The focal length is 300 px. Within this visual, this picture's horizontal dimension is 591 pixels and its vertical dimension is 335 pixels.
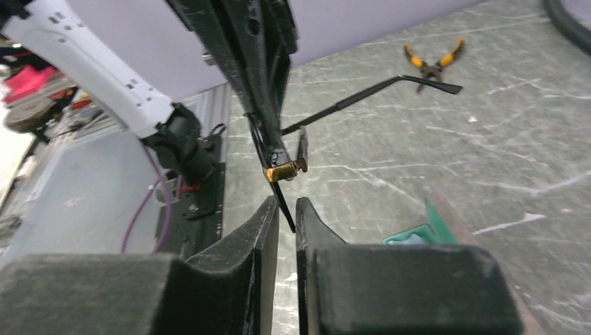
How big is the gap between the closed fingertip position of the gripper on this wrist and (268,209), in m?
0.027

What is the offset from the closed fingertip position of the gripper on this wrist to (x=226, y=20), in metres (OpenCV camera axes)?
(-0.040, -0.107, 0.034)

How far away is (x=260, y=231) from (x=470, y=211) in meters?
0.377

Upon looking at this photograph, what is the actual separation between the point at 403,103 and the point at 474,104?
0.376ft

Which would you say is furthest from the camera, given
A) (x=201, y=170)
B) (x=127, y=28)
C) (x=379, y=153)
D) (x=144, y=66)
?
(x=144, y=66)

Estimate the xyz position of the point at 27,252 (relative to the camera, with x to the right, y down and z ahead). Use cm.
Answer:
(-55.3, 17.6, 60.5)

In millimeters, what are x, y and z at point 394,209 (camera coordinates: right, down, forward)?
(131, 61, 423)

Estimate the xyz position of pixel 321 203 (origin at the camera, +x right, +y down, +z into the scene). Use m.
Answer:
(0.032, 0.057, 0.467)

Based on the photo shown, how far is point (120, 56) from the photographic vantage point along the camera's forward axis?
0.690 metres

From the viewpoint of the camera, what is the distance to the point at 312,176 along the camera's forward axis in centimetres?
50.5

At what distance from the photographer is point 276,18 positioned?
0.698 ft

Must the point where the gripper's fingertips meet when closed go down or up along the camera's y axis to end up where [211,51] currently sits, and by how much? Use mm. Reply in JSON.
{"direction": "up", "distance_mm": 91}

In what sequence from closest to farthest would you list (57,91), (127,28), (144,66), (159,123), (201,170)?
(159,123), (201,170), (127,28), (144,66), (57,91)

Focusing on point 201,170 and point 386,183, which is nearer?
point 386,183

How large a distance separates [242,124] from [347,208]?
0.321 meters

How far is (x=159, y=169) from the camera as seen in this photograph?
25.16 inches

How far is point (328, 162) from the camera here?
0.512 meters

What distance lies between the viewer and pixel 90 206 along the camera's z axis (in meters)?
0.638

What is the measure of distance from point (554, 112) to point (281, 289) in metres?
0.470

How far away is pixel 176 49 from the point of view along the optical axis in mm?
697

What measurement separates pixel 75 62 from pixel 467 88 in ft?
1.939

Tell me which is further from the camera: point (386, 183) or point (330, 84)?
point (330, 84)

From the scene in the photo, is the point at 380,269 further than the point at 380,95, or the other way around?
the point at 380,95

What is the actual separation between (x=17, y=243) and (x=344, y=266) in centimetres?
86.8

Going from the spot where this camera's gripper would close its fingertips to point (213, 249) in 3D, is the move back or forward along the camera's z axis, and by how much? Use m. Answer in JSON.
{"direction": "back", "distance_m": 0.067}

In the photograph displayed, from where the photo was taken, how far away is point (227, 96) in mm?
738

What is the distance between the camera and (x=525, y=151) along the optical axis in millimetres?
417
